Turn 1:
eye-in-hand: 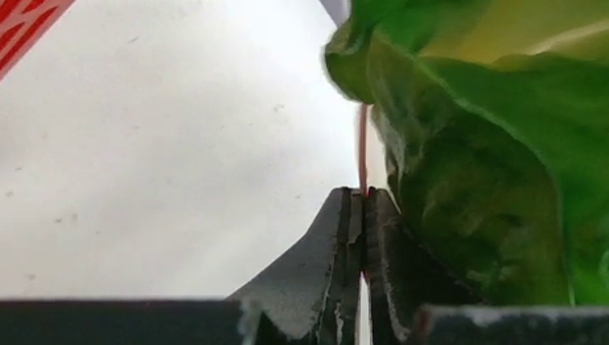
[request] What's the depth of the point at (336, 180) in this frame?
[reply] 51.5 centimetres
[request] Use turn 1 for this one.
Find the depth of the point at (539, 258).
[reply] 8.8 centimetres
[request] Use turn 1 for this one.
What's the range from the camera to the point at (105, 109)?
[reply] 39.4 centimetres
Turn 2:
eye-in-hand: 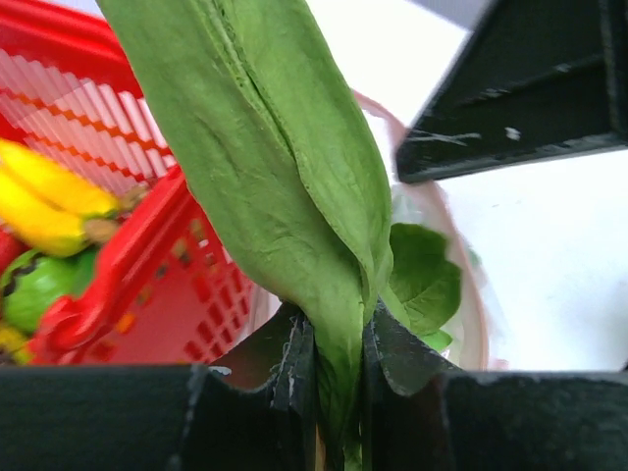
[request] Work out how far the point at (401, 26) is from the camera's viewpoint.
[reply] 62.0 centimetres
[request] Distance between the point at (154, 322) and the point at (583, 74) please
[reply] 21.8 centimetres
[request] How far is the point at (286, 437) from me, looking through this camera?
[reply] 5.9 centimetres
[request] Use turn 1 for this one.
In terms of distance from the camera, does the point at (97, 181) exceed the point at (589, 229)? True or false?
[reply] True
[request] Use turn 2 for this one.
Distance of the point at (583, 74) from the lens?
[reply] 11.8 centimetres
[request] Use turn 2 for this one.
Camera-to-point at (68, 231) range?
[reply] 31.9 centimetres
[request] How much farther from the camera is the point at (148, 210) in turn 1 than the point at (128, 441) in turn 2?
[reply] 34.7 centimetres
